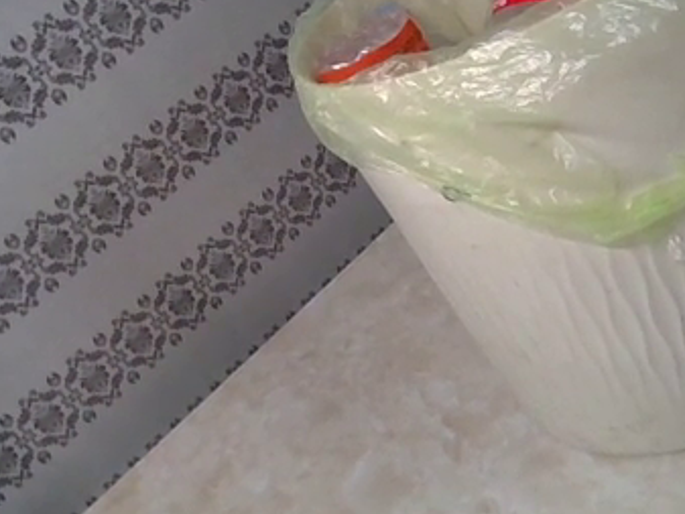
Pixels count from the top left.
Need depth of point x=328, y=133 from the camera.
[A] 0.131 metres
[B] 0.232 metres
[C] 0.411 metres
[C] 0.411 metres
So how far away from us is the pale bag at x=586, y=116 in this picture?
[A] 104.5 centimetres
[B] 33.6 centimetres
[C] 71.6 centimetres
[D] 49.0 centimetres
[B] 33.6 centimetres
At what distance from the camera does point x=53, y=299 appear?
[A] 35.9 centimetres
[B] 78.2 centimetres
[B] 78.2 centimetres
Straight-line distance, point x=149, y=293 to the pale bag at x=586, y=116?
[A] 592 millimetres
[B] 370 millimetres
[A] 592 millimetres
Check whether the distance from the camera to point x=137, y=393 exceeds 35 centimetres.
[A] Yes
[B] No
[A] Yes
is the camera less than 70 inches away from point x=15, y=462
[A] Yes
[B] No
[A] Yes
